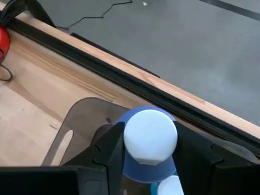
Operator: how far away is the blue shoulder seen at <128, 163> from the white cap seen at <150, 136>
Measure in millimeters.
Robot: About 30 mm
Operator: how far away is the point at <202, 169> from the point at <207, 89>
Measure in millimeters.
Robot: About 1194 mm
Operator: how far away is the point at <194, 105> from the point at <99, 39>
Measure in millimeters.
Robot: About 1263 mm
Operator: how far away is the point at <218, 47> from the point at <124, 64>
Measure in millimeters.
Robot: About 1217 mm
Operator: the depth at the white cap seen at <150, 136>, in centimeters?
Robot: About 8.8 cm
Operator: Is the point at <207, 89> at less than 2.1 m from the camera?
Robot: Yes
